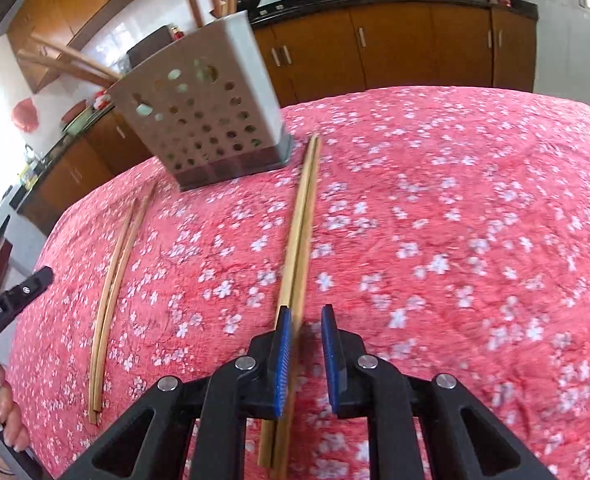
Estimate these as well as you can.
[request] Depth reading at the spot at column 422, row 188? (Unit: inches) Just the number.
[reply] 6.5
[request] What's the distance to the spot at column 219, row 127 from the camera position? (Unit: inches) Just the number.
[reply] 7.9
[request] What's the distance from my viewpoint to the spot at column 250, row 127? (Unit: inches) Just the number.
[reply] 8.0
[request] How far off is the spot at column 425, row 276 from whoever took this picture? (Unit: inches) Just the number.
[reply] 5.0
[request] What is the Euclidean distance between the spot at column 219, row 127 and the spot at column 422, row 188? (Unit: inches) Just the number.
[reply] 6.7
[request] What's the distance to the spot at column 129, row 196 from the camera position? (Unit: inches) Just the number.
[reply] 12.4
[request] From this vantage point, how far off is the spot at column 442, row 151? (Unit: inches) Just the number.
[reply] 7.2
[request] I'd like the distance from the camera to the spot at column 316, row 366. (Unit: inches) Just the number.
[reply] 4.6
